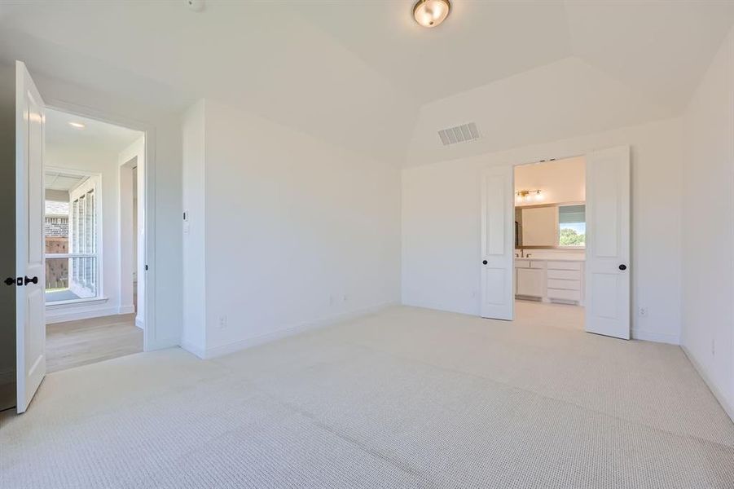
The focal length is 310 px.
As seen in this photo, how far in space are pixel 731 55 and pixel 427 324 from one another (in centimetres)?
371

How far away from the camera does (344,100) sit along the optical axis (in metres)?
3.85

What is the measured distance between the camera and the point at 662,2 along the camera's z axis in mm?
2184

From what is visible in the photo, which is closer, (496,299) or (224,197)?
(224,197)

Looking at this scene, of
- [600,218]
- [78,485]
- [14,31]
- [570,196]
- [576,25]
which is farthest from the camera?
[570,196]

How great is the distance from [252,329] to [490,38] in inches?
153

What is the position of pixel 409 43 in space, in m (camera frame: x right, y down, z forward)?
(0.42, -2.00, 3.12)

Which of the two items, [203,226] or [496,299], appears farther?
[496,299]

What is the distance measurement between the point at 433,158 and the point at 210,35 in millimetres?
3660

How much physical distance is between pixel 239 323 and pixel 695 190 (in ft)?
15.6

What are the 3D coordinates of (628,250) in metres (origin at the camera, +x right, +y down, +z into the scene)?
(3.14, 0.07, 3.76)

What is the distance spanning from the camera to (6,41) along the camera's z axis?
2258 mm

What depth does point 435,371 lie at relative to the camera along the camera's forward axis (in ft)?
9.22

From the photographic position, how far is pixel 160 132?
3428 millimetres

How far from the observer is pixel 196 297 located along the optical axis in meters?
3.26

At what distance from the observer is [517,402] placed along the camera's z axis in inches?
88.8

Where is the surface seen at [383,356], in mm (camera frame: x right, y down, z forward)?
(165, 1136, 3180)

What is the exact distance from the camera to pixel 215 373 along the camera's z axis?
9.04ft

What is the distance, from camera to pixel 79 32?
2.30 meters

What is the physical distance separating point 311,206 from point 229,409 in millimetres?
2643

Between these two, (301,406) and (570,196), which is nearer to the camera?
(301,406)

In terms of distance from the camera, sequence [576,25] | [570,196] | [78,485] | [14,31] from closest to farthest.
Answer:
[78,485]
[14,31]
[576,25]
[570,196]

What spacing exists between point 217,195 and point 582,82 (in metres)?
4.12
